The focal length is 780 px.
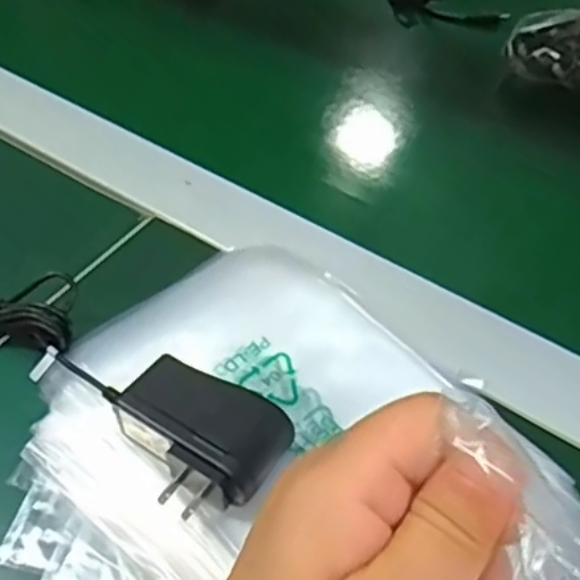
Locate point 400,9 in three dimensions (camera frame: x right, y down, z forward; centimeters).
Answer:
(9.3, -23.6, 66.7)

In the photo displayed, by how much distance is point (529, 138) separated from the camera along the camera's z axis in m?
0.619

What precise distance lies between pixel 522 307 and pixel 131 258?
0.325 m

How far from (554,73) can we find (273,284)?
0.978 ft

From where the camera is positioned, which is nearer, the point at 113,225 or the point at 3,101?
the point at 113,225

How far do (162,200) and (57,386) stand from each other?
0.552 feet

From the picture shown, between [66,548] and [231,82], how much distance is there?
75.0cm

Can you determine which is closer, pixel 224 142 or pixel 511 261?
pixel 511 261

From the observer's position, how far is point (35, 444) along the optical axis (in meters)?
0.375

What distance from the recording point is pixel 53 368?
39.2 cm

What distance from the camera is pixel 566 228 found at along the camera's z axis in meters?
0.620

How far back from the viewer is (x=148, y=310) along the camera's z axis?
1.376 ft

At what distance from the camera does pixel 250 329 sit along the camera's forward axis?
1.313 ft

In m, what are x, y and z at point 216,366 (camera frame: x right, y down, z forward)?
(-0.037, 0.038, 0.389)

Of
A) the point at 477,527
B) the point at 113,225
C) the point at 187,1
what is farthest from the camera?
the point at 187,1

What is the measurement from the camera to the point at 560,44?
1.878ft

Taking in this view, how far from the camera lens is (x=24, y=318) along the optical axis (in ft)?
1.349

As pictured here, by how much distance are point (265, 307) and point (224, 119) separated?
0.690 meters

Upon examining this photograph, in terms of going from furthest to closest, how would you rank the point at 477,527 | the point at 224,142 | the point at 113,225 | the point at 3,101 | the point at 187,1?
the point at 224,142 > the point at 187,1 > the point at 3,101 > the point at 113,225 > the point at 477,527

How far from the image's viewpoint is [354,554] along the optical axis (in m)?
0.178

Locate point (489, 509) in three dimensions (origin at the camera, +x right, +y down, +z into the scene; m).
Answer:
(0.047, 0.051, 0.183)

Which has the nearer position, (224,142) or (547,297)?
(547,297)

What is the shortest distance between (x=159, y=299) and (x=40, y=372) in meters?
0.074
